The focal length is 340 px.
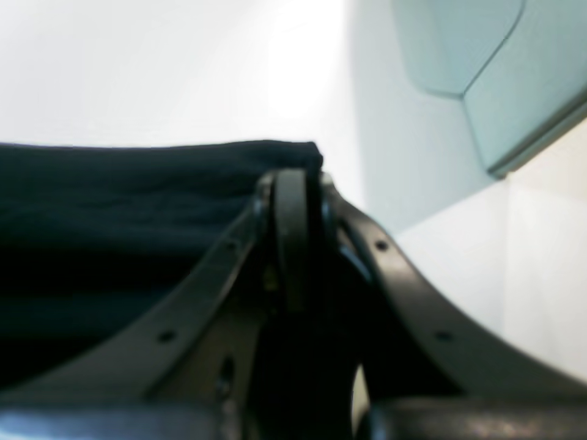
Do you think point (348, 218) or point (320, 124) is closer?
point (348, 218)

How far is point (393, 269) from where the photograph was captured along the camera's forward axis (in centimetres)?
7.4

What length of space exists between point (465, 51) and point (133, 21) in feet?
1.084

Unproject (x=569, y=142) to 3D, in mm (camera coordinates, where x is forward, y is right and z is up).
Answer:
(361, 311, 87)

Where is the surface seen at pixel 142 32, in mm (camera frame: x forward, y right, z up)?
(313, -139, 172)

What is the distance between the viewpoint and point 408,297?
0.065 m

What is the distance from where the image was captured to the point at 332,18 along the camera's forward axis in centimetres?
38.2

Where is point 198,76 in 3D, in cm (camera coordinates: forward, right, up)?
(30.2, -8.4, 12.7)

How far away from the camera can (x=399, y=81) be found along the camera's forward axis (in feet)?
1.154

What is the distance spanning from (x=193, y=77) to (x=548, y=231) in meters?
0.349

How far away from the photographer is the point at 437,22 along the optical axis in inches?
15.69

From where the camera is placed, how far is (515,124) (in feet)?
0.910

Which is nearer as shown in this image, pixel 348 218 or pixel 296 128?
pixel 348 218

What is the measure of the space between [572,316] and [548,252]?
0.183 ft

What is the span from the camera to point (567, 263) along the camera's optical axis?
283 millimetres

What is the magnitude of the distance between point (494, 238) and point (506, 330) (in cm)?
7.8

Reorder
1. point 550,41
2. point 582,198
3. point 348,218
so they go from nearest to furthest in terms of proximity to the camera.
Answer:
point 348,218
point 550,41
point 582,198

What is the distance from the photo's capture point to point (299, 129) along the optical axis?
0.295 m

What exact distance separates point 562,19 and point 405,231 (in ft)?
0.647

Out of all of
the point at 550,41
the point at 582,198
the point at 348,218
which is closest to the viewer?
the point at 348,218

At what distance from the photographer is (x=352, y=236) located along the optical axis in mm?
87

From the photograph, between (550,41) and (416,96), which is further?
(416,96)

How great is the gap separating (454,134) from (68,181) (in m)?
0.327
